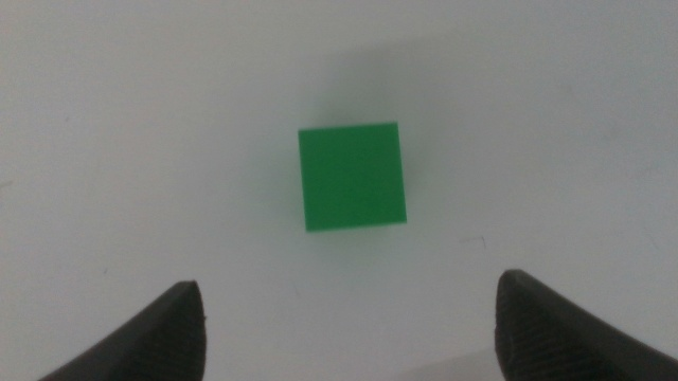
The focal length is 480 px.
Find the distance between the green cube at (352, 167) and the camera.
22.3 centimetres

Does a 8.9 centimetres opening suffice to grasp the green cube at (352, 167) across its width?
Yep

